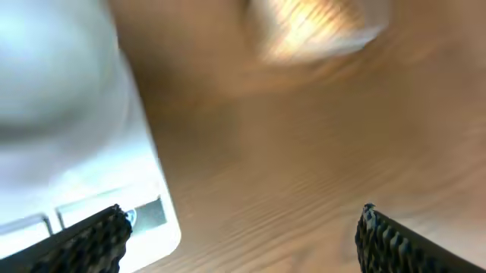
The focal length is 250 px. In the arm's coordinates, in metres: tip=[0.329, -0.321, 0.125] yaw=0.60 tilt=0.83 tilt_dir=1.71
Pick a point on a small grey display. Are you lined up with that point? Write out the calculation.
Small grey display: pixel (144, 216)
Spot straight below the gripper: (178, 212)
Gap right in the picture ~ -0.025 m
Gap up in the picture ~ -0.002 m
Picture right, in the arm's axes = (cos(yaw), sin(yaw)) = (cos(0.60), sin(0.60)) = (0.825, 0.565)
Picture up, in the arm's axes = (-sin(yaw), cos(yaw)) = (-0.565, 0.825)
Move = gap right * picture right + gap up * picture up = -0.025 * (0.825, 0.565) + (-0.002) * (-0.565, 0.825) = (-0.019, -0.016) m
Goal = tip + move = (0.329, -0.321) + (-0.019, -0.016) = (0.310, -0.337) m
Distance to move = sqrt((-0.019)**2 + (-0.016)**2) = 0.025 m
Lined up (within 0.02 m)? 0.025 >= 0.02, so no
